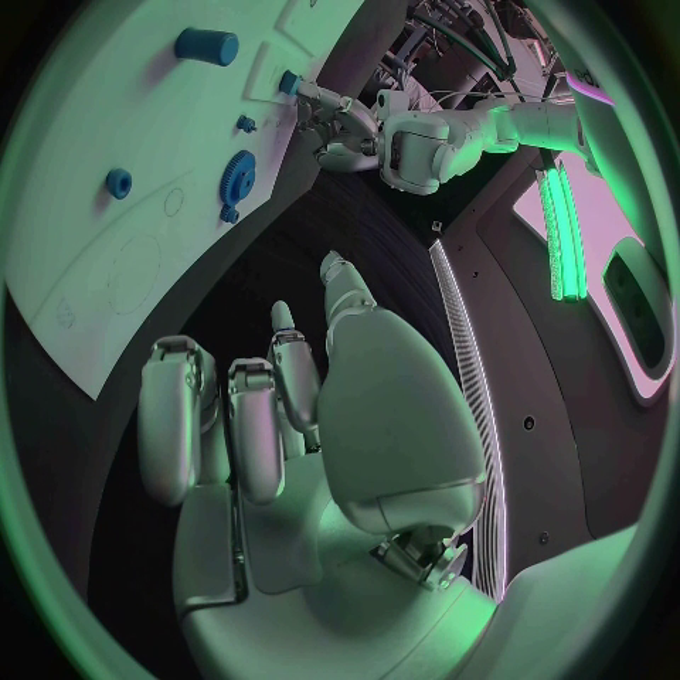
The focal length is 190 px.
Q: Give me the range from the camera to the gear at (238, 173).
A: 17.2 cm.
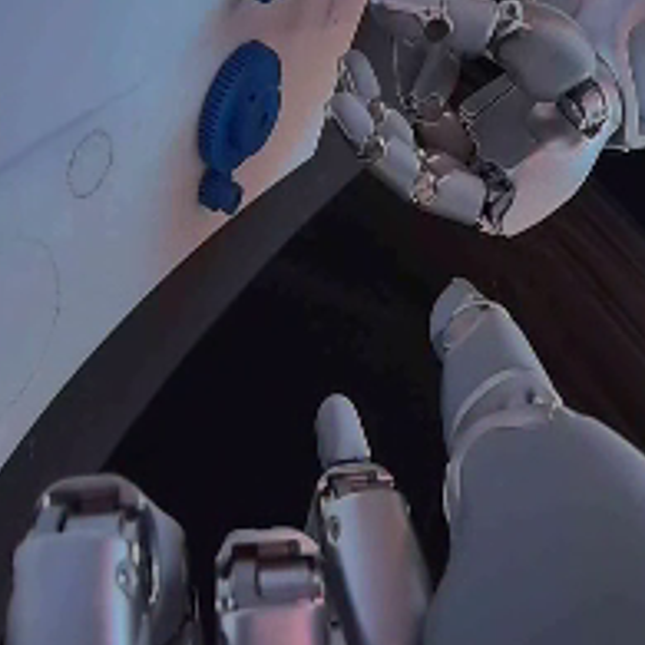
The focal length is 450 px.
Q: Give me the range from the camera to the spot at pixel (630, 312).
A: 158.0 cm.
